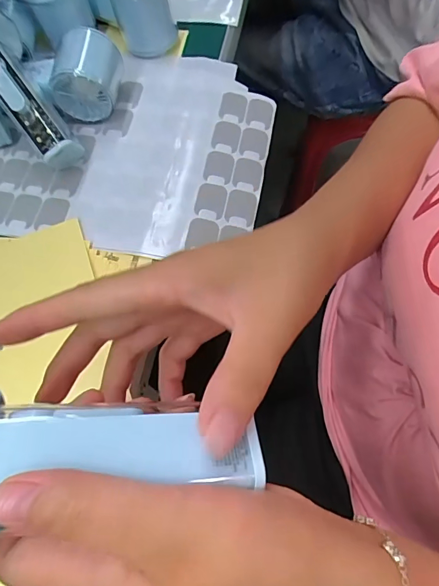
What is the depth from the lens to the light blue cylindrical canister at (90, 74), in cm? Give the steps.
Edges: (84, 26), (84, 122)
Real size across the view ≈ 8.8 cm
Size in pixels = 122 − 26 = 96 px
Focal length ≈ 410 px
Distance from the camera = focal length × real size / size in pixels = 410 × 8.8 / 96 = 37.6 cm
